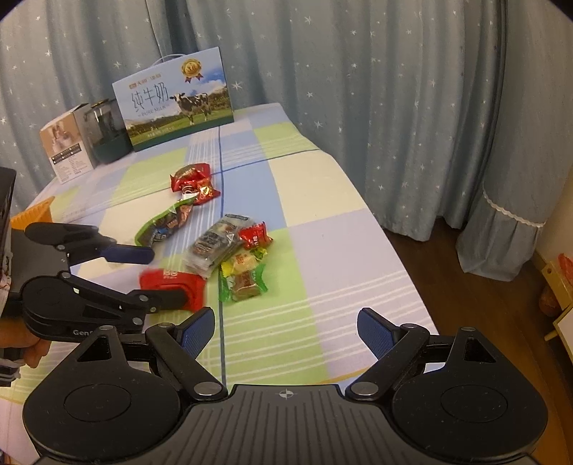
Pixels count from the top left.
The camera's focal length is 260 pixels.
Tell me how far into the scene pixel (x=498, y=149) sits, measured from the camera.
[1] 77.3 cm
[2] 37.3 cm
1
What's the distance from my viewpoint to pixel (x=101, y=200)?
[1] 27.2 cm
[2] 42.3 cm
2
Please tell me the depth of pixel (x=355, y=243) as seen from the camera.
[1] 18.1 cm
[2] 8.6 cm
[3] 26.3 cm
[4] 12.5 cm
3
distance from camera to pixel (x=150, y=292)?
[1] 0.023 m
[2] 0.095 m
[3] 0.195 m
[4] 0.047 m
3
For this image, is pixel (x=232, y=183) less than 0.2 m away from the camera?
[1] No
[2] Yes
1
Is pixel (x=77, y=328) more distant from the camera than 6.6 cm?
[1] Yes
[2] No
1
